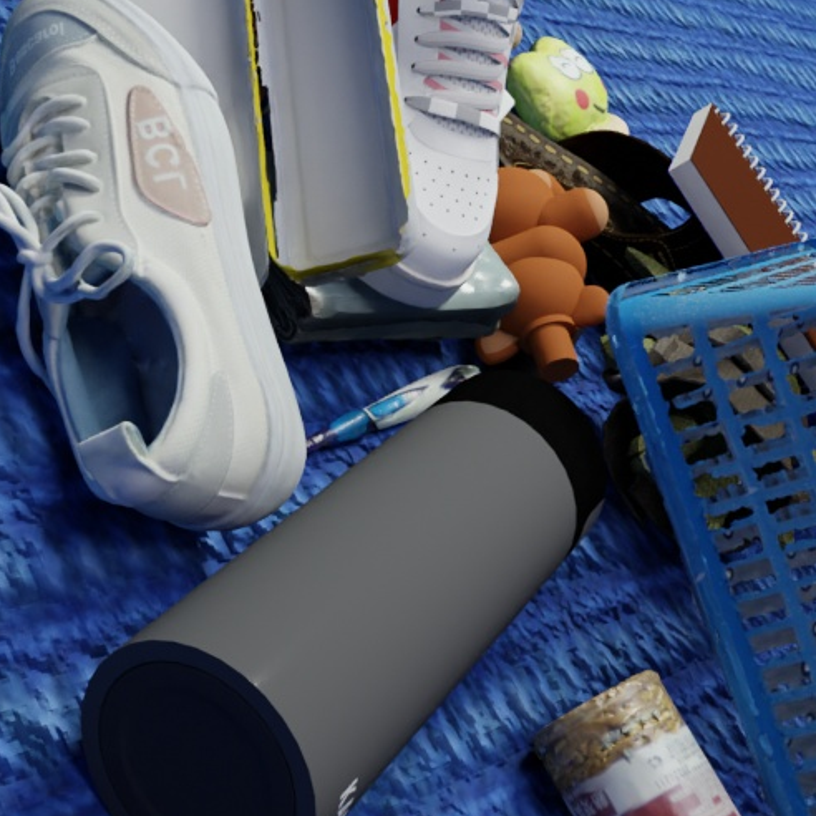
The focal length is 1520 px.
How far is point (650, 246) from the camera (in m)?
0.842
